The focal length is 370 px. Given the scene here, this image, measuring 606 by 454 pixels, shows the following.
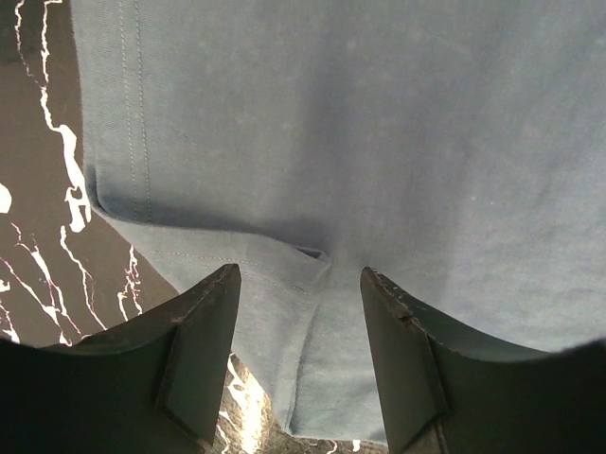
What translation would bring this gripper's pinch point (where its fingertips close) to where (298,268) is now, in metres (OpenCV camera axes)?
(-0.001, -0.003, 0.011)

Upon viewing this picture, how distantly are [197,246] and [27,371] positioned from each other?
0.413 feet

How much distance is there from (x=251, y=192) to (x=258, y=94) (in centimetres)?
4.0

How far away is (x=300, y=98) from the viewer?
0.139 meters

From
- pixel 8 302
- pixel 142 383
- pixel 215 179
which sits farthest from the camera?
pixel 8 302

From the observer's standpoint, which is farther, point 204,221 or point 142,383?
point 204,221

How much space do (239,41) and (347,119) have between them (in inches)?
1.95

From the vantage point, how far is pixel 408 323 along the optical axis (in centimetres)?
9.0

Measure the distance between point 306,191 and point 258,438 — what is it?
154 millimetres

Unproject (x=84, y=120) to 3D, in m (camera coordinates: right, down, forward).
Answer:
(-0.096, -0.048, 0.160)

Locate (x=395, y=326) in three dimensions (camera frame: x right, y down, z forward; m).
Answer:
(0.025, 0.026, 0.100)

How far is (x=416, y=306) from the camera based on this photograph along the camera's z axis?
0.102 m

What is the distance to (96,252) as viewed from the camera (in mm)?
186

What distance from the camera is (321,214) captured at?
6.03 inches

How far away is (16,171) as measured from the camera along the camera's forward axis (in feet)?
0.581

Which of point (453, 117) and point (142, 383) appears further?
point (453, 117)

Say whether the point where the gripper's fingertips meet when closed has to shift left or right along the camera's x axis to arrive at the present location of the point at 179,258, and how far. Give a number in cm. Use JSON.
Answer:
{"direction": "left", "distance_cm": 5.6}

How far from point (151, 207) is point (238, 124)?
2.30 inches

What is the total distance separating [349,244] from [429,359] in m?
0.085

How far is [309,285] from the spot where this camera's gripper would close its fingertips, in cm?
1.5

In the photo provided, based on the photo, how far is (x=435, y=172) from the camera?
5.49 inches

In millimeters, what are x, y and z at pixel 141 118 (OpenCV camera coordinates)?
(-69, -47, 155)

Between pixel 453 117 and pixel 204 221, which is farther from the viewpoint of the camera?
pixel 204 221

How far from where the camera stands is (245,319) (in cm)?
17.8

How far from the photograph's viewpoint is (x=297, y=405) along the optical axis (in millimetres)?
193

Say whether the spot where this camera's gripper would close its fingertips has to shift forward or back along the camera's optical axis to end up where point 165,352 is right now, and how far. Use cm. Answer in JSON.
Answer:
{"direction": "back", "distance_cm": 7.4}

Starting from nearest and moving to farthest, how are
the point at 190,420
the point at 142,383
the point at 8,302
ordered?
the point at 142,383
the point at 190,420
the point at 8,302
